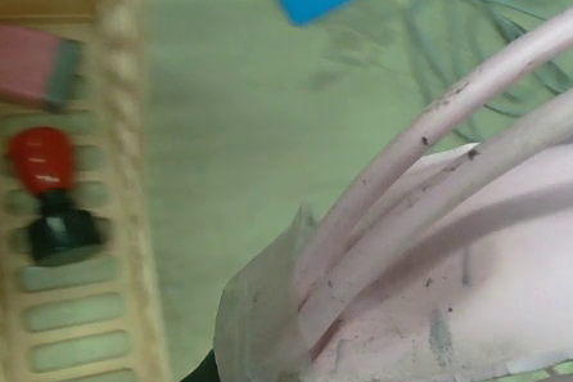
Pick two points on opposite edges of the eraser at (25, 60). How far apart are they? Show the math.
Actual span ≈ 4.5 cm
Opposite edges: (15, 102), (33, 29)
Apparent span = √((33 − 15)² + (102 − 29)²) = 75 px
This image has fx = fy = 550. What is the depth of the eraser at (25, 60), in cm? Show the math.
Distance = focal length × actual span / apparent span = 550 × 4.5 / 75 = 33.0 cm
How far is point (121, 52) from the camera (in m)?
0.242
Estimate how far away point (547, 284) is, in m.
0.079
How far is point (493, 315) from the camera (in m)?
0.078
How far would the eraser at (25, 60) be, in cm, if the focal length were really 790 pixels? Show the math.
Distance = focal length × actual span / apparent span = 790 × 4.5 / 75 = 47.4 cm
